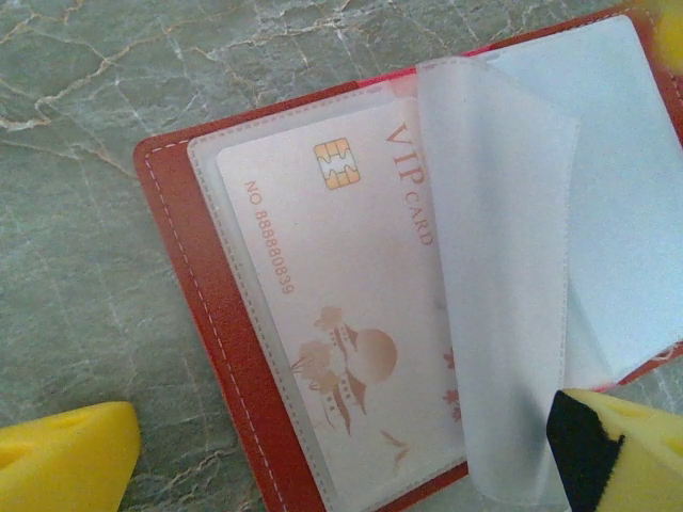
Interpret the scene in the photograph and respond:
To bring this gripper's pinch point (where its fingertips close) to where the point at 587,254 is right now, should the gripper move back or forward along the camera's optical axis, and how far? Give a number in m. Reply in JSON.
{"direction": "forward", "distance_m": 0.022}

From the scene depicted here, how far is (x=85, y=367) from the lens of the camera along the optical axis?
95 millimetres

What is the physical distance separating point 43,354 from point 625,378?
150mm

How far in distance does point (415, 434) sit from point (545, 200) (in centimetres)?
6.9

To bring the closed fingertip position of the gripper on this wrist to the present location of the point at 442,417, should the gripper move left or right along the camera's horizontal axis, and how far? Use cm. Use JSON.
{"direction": "right", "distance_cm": 2.5}

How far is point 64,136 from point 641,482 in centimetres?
13.3

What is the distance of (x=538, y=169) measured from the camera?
10.9cm

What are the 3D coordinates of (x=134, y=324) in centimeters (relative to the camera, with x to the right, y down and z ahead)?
(-4.7, 1.6, 9.8)

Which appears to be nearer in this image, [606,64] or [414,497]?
[414,497]

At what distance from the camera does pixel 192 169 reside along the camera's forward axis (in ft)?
0.316

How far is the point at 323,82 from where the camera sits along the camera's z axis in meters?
0.112

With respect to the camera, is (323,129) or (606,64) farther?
(606,64)

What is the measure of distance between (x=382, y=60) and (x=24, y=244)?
101mm

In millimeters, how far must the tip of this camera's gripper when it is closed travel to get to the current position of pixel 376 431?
12

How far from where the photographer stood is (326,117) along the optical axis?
10.4 cm

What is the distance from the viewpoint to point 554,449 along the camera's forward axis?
0.091 m

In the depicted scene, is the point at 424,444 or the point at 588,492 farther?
the point at 424,444

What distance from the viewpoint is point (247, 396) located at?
9.7cm

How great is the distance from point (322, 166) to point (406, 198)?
2.2cm

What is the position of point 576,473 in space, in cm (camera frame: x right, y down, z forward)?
(4.8, 4.3, 8.3)

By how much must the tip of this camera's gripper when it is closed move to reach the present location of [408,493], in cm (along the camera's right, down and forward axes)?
(1.6, 2.2, 0.7)

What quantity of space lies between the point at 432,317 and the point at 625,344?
59 millimetres

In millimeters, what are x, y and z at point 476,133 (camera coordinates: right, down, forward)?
(35, -31, 104)

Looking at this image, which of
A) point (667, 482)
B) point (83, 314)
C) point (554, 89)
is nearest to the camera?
point (667, 482)

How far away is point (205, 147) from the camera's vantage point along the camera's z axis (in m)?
0.097

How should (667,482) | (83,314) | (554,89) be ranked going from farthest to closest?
(554,89) → (83,314) → (667,482)

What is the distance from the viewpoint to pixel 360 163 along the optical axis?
0.103 m
